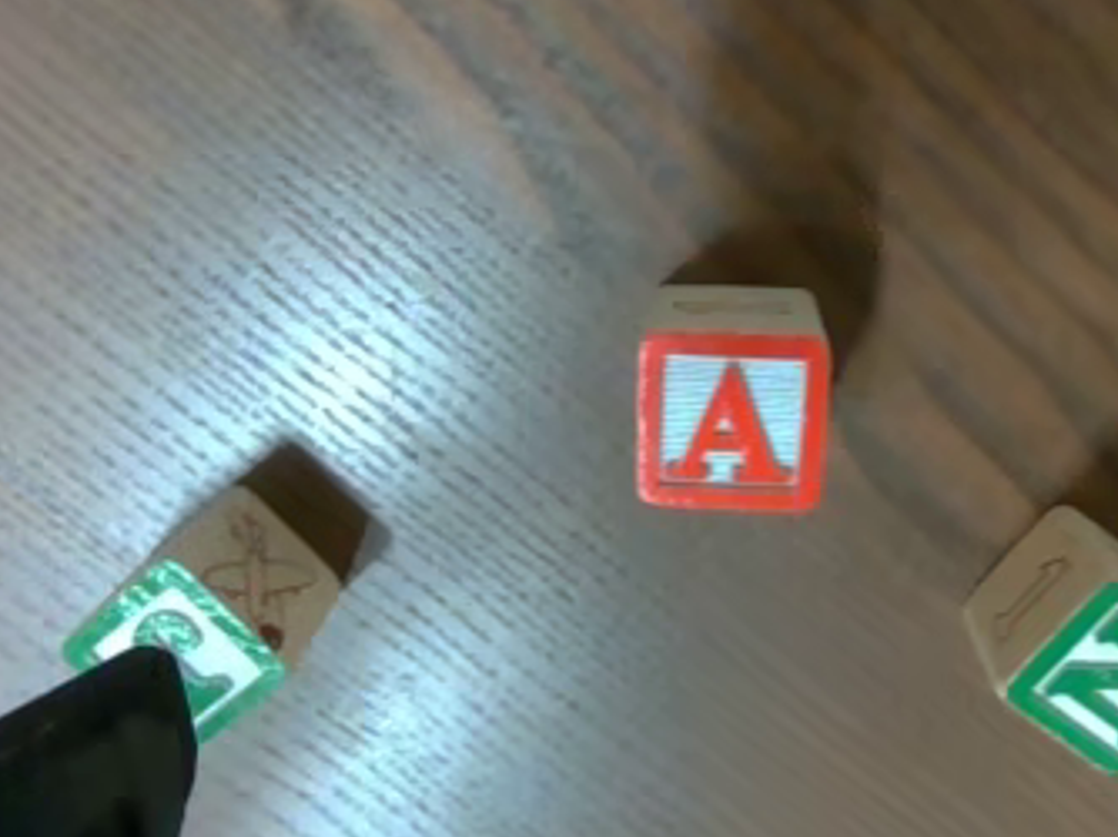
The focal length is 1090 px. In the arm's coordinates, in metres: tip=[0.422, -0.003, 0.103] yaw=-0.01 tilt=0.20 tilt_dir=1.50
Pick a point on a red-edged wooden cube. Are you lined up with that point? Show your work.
Red-edged wooden cube: at (734, 379)
Where the gripper would land: (682, 410)
Gap right in the picture ≈ 0.008 m
Gap up in the picture ≈ 0.005 m
Picture right, in the arm's axes = (cos(yaw), sin(yaw)) = (cos(-0.01), sin(-0.01)) = (1.000, -0.010)
Picture up, in the arm's axes = (-sin(yaw), cos(yaw)) = (0.010, 1.000)
Move = gap right × picture right + gap up × picture up = 0.008 × (1.000, -0.010) + 0.005 × (0.010, 1.000) = (0.008, 0.005) m
Target = tip + move = (0.422, -0.003) + (0.008, 0.005) = (0.430, 0.002) m
Length of the move = √(0.008² + 0.005²) = 0.009 m
Lined up (within 0.02 m)? 0.009 < 0.02, so yes
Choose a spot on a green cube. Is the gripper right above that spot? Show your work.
Green cube: at (169, 614)
Where the gripper would land: (682, 410)
Gap right in the picture ≈ -0.088 m
Gap up in the picture ≈ -0.040 m
Picture right, in the arm's axes = (cos(yaw), sin(yaw)) = (cos(-0.01), sin(-0.01)) = (1.000, -0.010)
Picture up, in the arm's axes = (-sin(yaw), cos(yaw)) = (0.010, 1.000)
Move = gap right × picture right + gap up × picture up = -0.088 × (1.000, -0.010) + (-0.040) × (0.010, 1.000) = (-0.088, -0.039) m
Target = tip + move = (0.422, -0.003) + (-0.088, -0.039) = (0.334, -0.042) m
Length of the move = √((-0.088)² + (-0.039)²) = 0.096 m
Lined up (within 0.02 m)? 0.096 ≥ 0.02, so no
